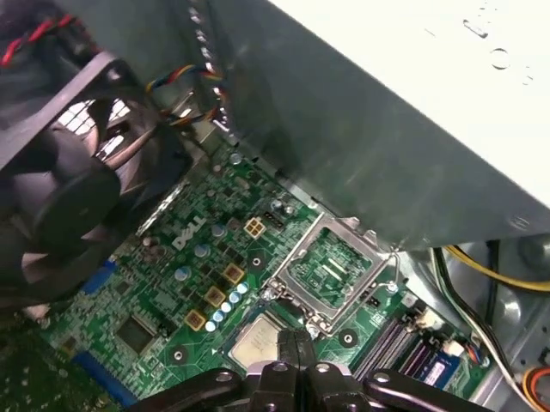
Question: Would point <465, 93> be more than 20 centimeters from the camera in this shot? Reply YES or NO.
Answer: NO.

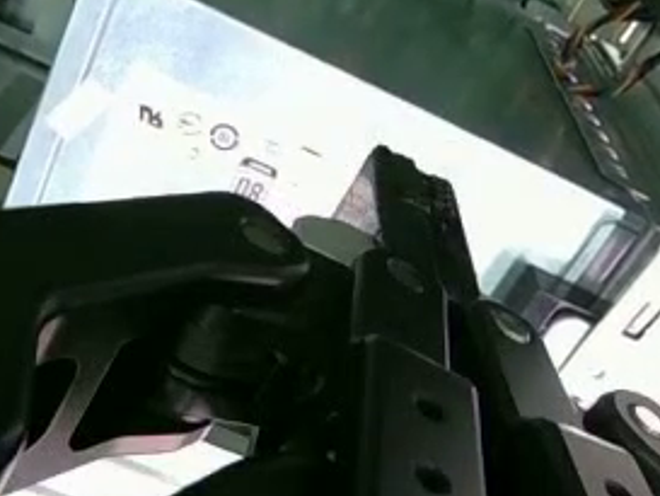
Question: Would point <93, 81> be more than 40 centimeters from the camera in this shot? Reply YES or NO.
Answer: NO.

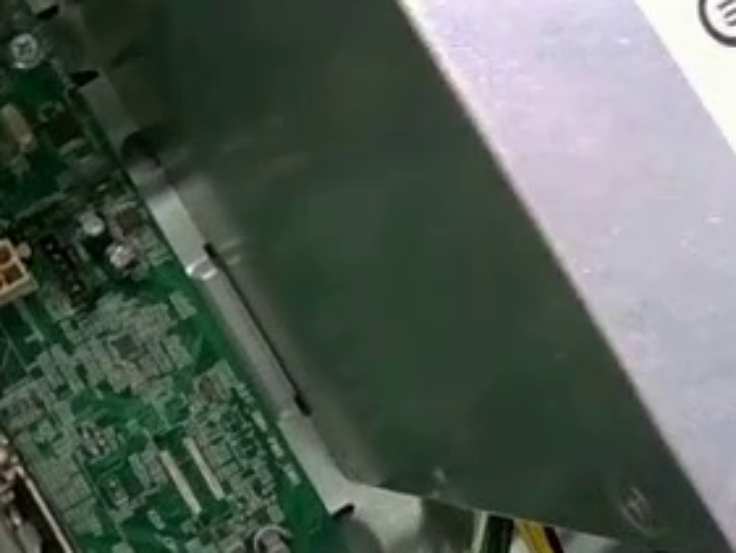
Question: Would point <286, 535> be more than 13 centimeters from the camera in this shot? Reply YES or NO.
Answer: YES.

